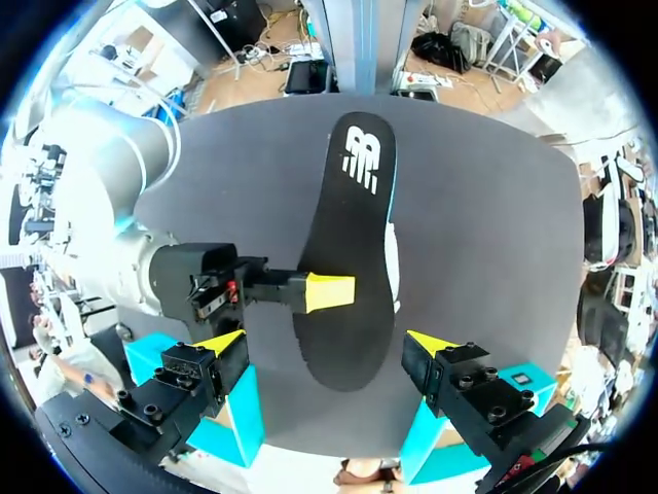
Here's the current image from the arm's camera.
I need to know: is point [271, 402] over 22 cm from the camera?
yes
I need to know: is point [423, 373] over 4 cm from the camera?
yes
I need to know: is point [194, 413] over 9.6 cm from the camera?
no
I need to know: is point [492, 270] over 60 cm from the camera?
no
